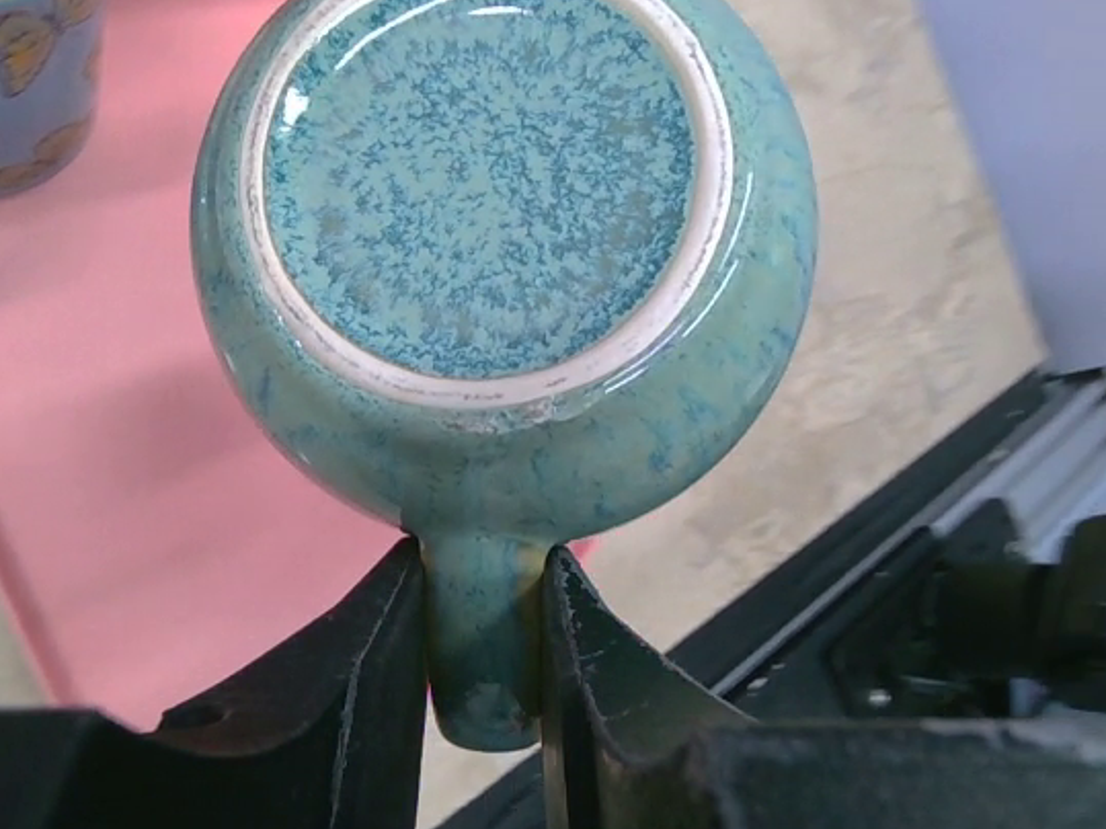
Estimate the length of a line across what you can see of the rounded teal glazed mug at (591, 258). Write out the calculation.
Actual size ≈ 8.6 cm
Opposite edges: (280, 446), (801, 133)
Size in pixels = √((801 - 280)² + (446 - 133)²) = 608 px
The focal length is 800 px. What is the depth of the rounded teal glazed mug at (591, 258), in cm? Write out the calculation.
Distance from the camera = focal length · actual size / size in pixels = 800 · 8.6 / 608 = 11.3 cm
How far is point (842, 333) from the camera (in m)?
0.478
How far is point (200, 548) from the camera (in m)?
0.280
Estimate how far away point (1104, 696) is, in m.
0.359
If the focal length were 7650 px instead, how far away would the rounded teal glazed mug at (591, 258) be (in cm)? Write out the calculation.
Distance from the camera = focal length · actual size / size in pixels = 7650 · 8.6 / 608 = 108.2 cm
